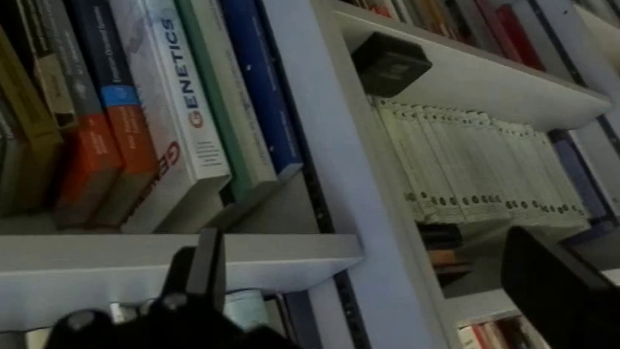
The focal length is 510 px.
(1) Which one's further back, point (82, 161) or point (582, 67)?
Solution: Point (582, 67).
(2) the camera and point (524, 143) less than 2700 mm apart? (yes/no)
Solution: Yes.
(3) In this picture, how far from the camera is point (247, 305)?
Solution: Around 436 mm.
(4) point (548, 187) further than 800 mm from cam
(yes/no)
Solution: Yes.
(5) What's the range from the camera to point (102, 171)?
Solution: Around 502 mm.
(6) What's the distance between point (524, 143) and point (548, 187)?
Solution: Around 108 mm.
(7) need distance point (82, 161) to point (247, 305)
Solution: Around 225 mm.
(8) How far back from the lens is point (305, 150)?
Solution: Around 539 mm.
